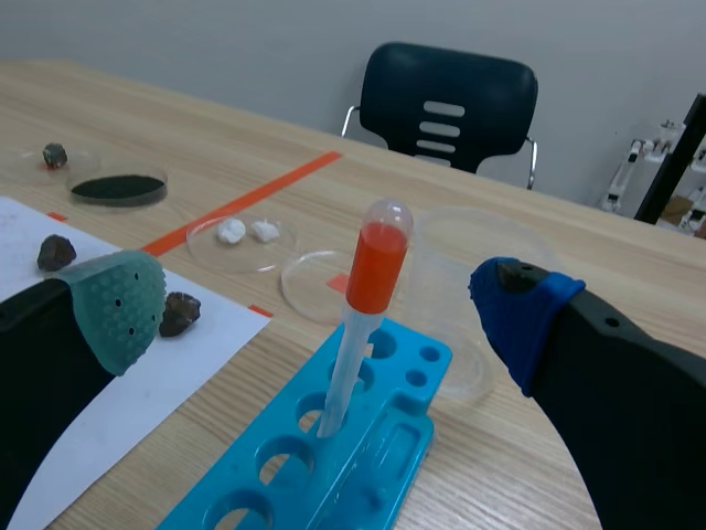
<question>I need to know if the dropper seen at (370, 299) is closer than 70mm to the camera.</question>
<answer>nope</answer>
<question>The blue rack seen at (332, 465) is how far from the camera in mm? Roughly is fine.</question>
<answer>approximately 139mm</answer>
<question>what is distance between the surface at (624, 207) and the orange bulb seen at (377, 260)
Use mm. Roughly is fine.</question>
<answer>approximately 1887mm</answer>
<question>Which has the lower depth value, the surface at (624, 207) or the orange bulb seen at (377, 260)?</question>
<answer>the orange bulb seen at (377, 260)</answer>
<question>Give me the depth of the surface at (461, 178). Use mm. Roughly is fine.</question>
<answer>approximately 565mm</answer>
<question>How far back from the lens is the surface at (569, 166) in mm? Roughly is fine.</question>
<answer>approximately 1573mm</answer>
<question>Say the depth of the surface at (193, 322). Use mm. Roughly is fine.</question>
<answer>approximately 285mm</answer>
